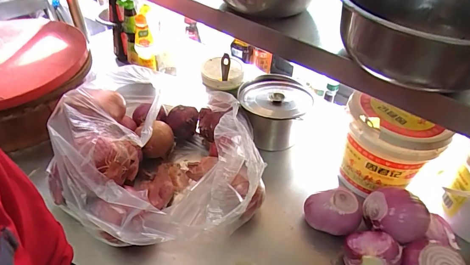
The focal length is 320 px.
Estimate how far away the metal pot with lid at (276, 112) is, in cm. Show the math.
Edge pixels: (237, 99), (315, 99)
True span ≈ 18.5 cm
Span in the image = 315 − 237 = 78 px
Distance from the camera = focal length × true span ÷ span in the image = 320 × 18.5 ÷ 78 = 75.9 cm
